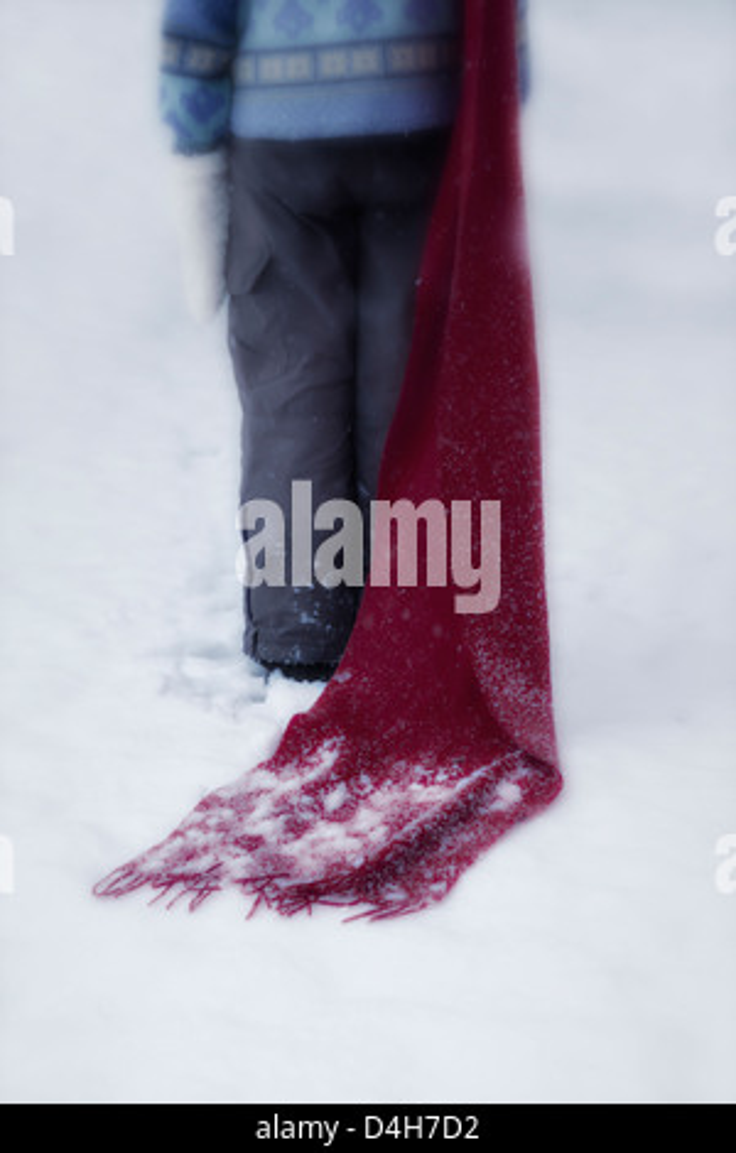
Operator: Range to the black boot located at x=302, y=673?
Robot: Maybe 7.9ft.
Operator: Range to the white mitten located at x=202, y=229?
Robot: Maybe 7.3ft.
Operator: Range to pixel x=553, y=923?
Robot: Maybe 6.4ft.
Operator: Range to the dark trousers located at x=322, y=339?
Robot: Maybe 7.5ft.
